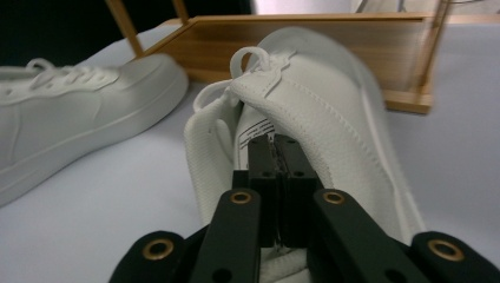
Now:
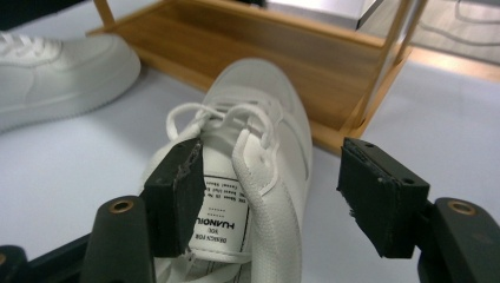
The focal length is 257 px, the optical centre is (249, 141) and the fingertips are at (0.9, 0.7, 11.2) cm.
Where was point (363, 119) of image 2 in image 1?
[428, 77]
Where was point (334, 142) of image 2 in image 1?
[403, 100]
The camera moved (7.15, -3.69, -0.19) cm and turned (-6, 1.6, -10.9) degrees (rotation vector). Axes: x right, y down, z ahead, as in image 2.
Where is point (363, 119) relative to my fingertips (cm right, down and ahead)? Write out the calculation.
In image 1: (428, 77)
Lens distortion: small
Without the rotation = (428, 77) rotated by (6, -1.6, 10.9) degrees = (433, 84)
Parallax in x = 433 - 363 = 70 px
Pixels from centre = 433 - 249 = 184 px
Depth = (focal length * move right - pixels from centre * move ahead) / parallax = (257 * 7.15 - 184 * (-0.19)) / 70 = (1837.55 - (-34.96)) / 70 = 1872.51 / 70 = 26.8 cm
Right of the camera = (x - centre x) * depth / focal length = (363 - 249) * 26.8 / 257 = 11.9 cm
Down from the camera = (y - centre y) * depth / focal length = (119 - 141) * 26.8 / 257 = -2.3 cm
Offset = (right, down, depth) - fingertips = (11.9, -2.3, 26.8) - (0.9, 0.7, 11.2) = (11.0, -3.0, 15.6) cm
Between the fingers? no
